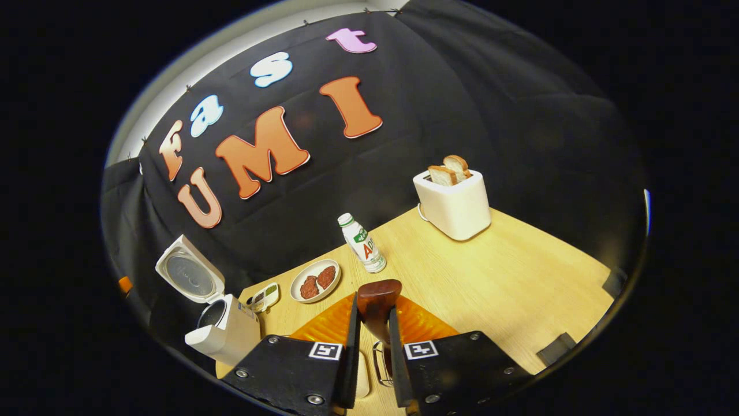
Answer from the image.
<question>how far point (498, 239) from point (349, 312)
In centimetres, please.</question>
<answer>40.1 centimetres</answer>
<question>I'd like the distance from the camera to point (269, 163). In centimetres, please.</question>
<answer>64.0 centimetres</answer>
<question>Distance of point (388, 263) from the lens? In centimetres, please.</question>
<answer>48.8 centimetres</answer>
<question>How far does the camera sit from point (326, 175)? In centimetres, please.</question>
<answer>70.8 centimetres</answer>
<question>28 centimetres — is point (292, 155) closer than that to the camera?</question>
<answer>no</answer>
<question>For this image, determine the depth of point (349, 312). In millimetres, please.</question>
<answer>107 millimetres</answer>
